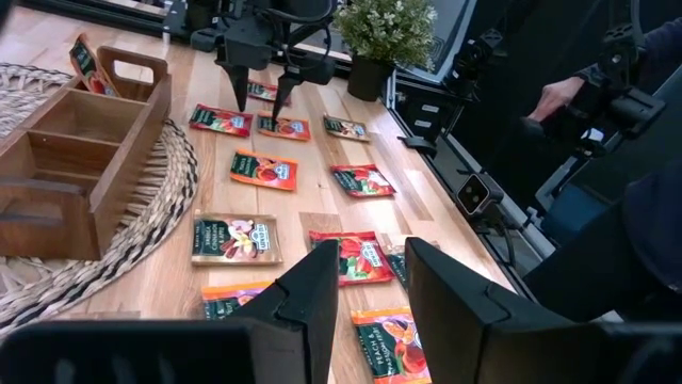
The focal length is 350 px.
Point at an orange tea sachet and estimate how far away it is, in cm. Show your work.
Pixel: (259, 170)
Edges: (232, 163), (295, 177)
Size in pixels = sqrt((295 - 232)^2 + (177 - 163)^2) = 65 px
Physical size: about 7.3 cm
Depth = focal length * physical size / size in pixels = 350 * 7.3 / 65 = 39.3 cm
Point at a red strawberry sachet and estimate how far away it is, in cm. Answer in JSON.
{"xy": [363, 265], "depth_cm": 33.6}
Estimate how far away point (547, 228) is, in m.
1.32
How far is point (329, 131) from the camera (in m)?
0.53
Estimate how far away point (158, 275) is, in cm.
26.4
